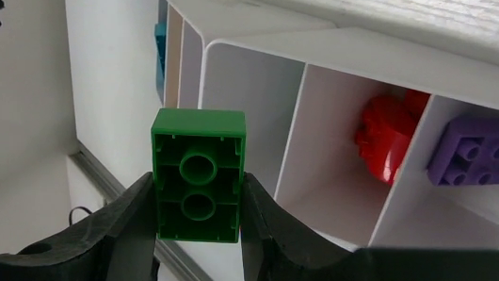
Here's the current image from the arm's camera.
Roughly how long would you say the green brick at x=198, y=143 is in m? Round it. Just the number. 0.05
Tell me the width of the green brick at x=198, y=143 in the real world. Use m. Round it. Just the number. 0.03
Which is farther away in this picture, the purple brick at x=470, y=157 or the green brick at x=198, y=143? purple brick
